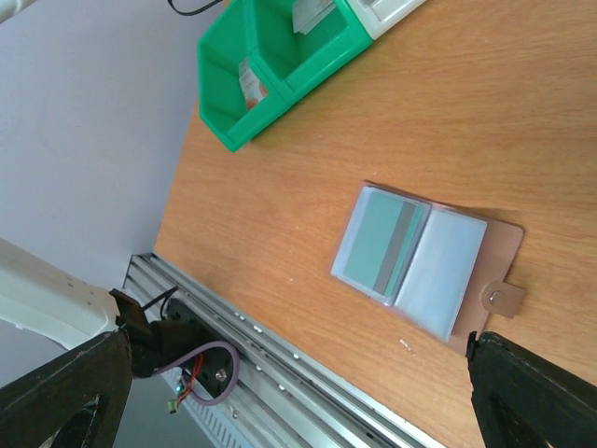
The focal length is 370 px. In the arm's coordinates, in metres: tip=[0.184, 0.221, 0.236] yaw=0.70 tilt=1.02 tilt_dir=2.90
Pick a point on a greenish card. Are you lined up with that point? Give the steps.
Greenish card: pixel (378, 245)
Spot straight below the gripper: (529, 343)
Error right in the picture ≈ -0.105 m
Error up in the picture ≈ 0.086 m
Picture right, in the arm's axes = (cos(yaw), sin(yaw)) = (cos(0.70), sin(0.70)) = (0.765, 0.644)
Picture up, in the arm's axes = (-sin(yaw), cos(yaw)) = (-0.644, 0.765)
Move = error right * picture right + error up * picture up = -0.105 * (0.765, 0.644) + 0.086 * (-0.644, 0.765) = (-0.136, -0.002) m
Goal = tip + move = (0.184, 0.221) + (-0.136, -0.002) = (0.048, 0.219) m
Distance to move = sqrt((-0.136)^2 + (-0.002)^2) = 0.136 m
Lined up (within 0.02 m)? 0.136 >= 0.02, so no
